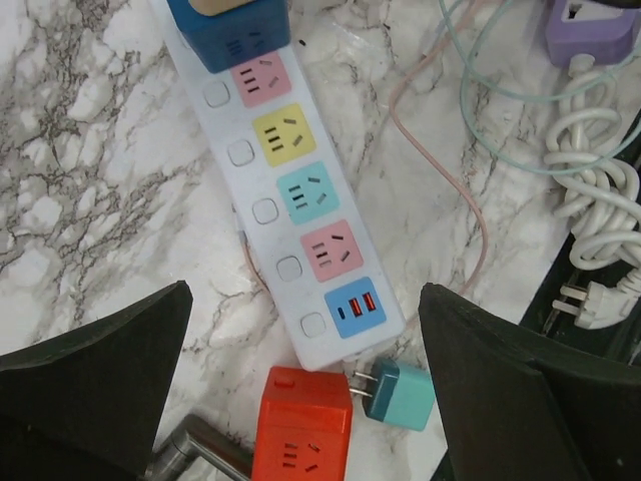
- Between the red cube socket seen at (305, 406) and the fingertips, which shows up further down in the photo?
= the red cube socket seen at (305, 406)
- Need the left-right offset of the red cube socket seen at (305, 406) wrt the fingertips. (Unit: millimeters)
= left 4
